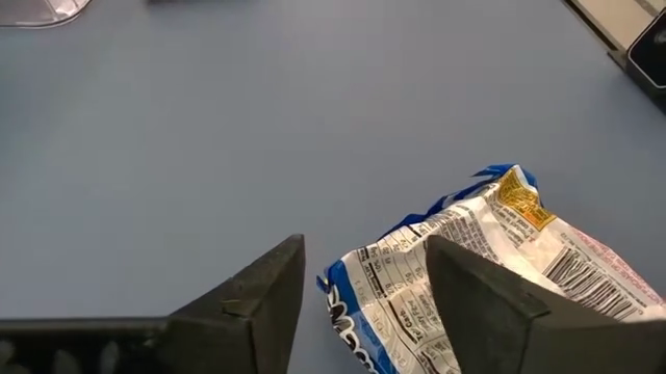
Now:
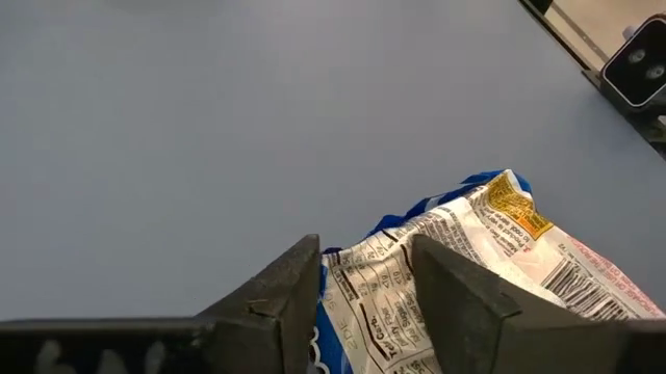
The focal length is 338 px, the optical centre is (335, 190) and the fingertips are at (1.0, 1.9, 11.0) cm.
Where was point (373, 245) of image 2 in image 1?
[398, 238]
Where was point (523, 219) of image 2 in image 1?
[529, 213]
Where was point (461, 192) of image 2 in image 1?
[475, 189]
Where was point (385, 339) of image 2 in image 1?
[413, 327]
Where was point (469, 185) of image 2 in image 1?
[482, 181]
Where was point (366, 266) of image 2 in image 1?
[392, 259]
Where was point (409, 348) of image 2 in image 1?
[433, 332]
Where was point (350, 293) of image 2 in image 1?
[377, 286]
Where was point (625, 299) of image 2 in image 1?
[620, 279]
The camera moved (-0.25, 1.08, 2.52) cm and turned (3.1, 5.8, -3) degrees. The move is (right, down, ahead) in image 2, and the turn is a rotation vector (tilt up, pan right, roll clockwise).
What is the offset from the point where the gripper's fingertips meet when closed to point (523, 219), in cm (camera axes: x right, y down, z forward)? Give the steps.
Match in image 1: (529, 213)
Lens distortion: small
Without the rotation = (529, 213) rotated by (-3.1, -5.8, 3) degrees = (485, 239)
Disparity in x = 485 - 523 = -38 px
Pixels from centre = 485 - 335 = 150 px
Depth = (focal length · move right - pixels from centre · move ahead) / disparity = (338 · (-0.25) - 150 · 2.52) / (-38) = (-84.5 - 378) / (-38) = -462.5 / (-38) = 12.2 cm
Right of the camera = (x - centre x) · depth / focal length = (523 - 335) · 12.2 / 338 = 6.8 cm
Down from the camera = (y - centre y) · depth / focal length = (219 - 190) · 12.2 / 338 = 1.0 cm
From the fingertips = (right, down, depth) - fingertips = (6.8, 1.0, 12.2) - (1.0, 1.9, 11.0) = (5.8, -0.9, 1.2) cm
If I closed now, would that point be between the fingertips? no
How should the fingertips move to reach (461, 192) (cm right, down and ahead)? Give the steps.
Match in image 1: (475, 189)
Lens distortion: small
Without the rotation = (475, 189) rotated by (-3.1, -5.8, 3) degrees = (436, 213)
Disparity in x = 436 - 461 = -25 px
Pixels from centre = 436 - 335 = 101 px
Depth = (focal length · move right - pixels from centre · move ahead) / disparity = (338 · (-0.25) - 101 · 2.52) / (-25) = (-84.5 - 254.52) / (-25) = -339.02 / (-25) = 13.6 cm
Right of the camera = (x - centre x) · depth / focal length = (461 - 335) · 13.6 / 338 = 5.1 cm
Down from the camera = (y - centre y) · depth / focal length = (192 - 190) · 13.6 / 338 = 0.1 cm
From the fingertips = (right, down, depth) - fingertips = (5.1, 0.1, 13.6) - (1.0, 1.9, 11.0) = (4.1, -1.8, 2.6) cm
If I closed now, would that point be between the fingertips? no
